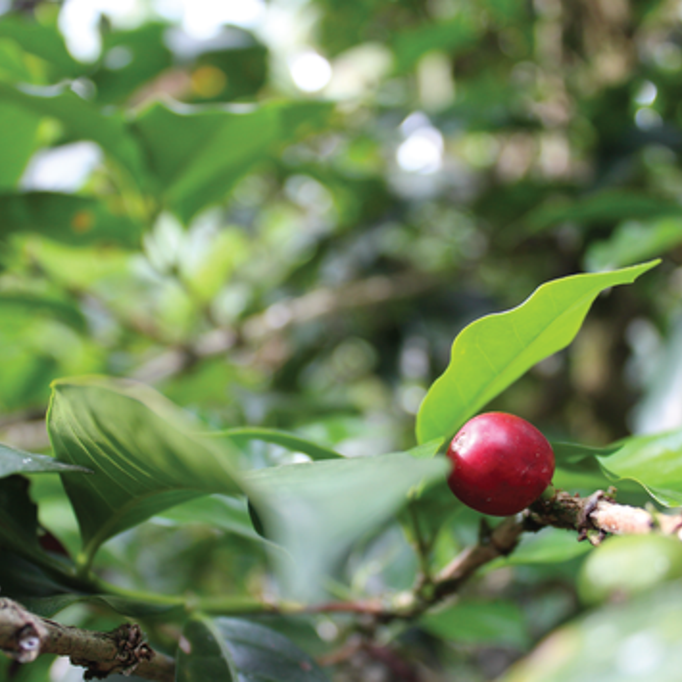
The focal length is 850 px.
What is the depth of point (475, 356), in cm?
13.7
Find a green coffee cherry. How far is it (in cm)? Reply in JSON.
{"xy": [633, 567], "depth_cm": 9.4}
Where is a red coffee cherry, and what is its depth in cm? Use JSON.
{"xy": [500, 463], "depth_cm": 12.3}
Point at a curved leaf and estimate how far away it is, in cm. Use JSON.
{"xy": [510, 348], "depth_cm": 13.9}
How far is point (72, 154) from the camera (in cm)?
33.5
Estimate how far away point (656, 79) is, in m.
0.401
